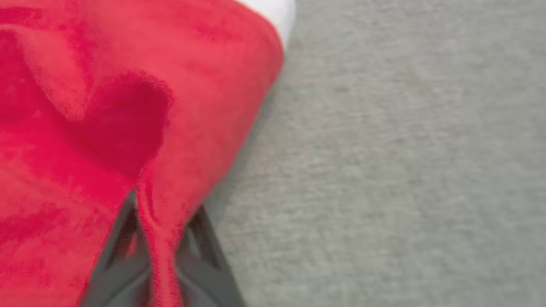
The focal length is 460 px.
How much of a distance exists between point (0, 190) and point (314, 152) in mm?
81

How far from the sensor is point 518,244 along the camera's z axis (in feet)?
0.358

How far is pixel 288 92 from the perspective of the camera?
0.131 m

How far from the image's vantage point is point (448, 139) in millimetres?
125

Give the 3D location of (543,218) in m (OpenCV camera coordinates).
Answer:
(0.058, 0.015, 0.114)

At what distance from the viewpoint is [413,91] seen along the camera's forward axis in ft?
0.442

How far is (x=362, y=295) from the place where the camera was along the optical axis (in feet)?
0.323

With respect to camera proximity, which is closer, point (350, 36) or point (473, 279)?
point (473, 279)

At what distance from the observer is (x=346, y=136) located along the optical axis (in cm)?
12.3

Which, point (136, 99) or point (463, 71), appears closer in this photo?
point (136, 99)

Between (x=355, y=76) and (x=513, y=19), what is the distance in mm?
56

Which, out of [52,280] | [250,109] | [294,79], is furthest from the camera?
[294,79]

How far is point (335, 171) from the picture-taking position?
11.6 cm

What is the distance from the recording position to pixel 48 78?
116 millimetres

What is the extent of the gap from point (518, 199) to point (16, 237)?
11.8 cm

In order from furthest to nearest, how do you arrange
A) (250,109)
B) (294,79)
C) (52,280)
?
(294,79) → (250,109) → (52,280)

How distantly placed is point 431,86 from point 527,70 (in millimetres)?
28

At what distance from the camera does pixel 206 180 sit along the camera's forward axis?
0.096 meters

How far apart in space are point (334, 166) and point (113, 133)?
0.056 m

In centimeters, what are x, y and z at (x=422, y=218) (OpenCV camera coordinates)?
(3.3, 1.5, 11.1)

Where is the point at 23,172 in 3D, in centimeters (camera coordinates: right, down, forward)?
(-6.6, 0.5, 11.1)

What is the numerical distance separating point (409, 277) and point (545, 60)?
0.083 m

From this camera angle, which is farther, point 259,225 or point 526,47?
point 526,47
